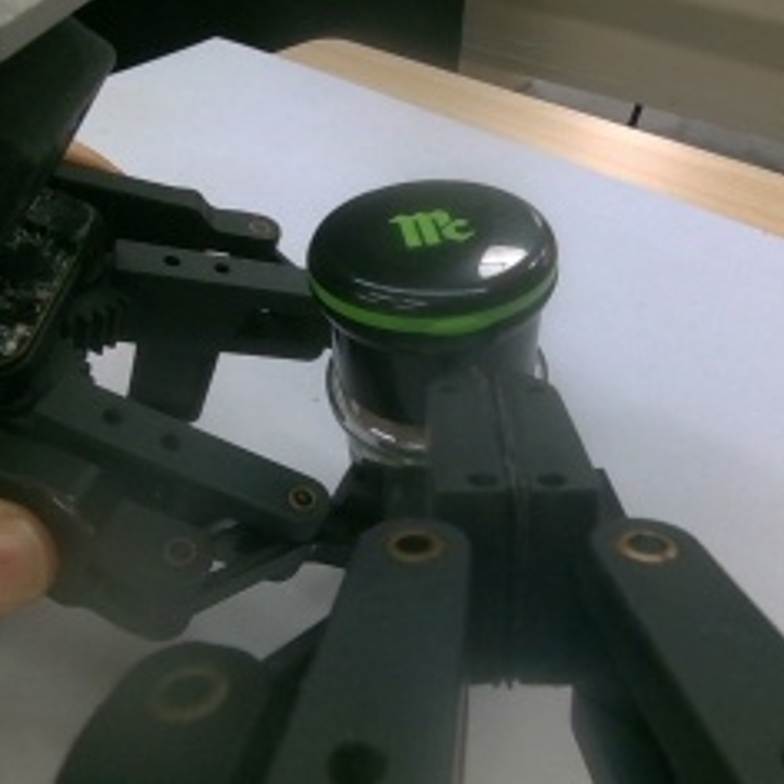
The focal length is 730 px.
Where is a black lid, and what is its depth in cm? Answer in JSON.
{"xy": [433, 257], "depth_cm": 11.5}
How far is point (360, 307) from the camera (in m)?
0.110
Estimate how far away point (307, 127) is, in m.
0.394
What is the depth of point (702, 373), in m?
0.250
